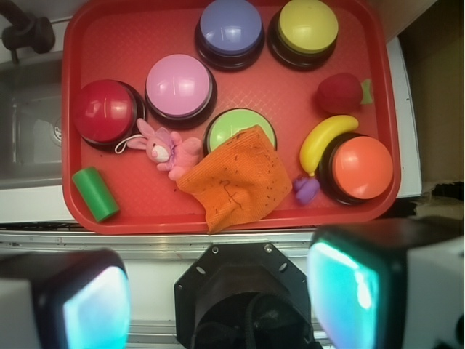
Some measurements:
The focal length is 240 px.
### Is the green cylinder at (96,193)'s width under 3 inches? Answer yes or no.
Yes.

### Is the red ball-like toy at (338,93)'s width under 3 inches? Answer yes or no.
Yes.

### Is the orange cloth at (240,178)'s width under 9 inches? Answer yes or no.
Yes.

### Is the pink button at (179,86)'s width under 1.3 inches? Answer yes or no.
No.

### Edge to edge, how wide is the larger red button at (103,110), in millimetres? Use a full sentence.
The width across the larger red button at (103,110) works out to 76 millimetres.

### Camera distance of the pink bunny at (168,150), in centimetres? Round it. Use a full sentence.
The distance between the lens and the pink bunny at (168,150) is 26 centimetres.

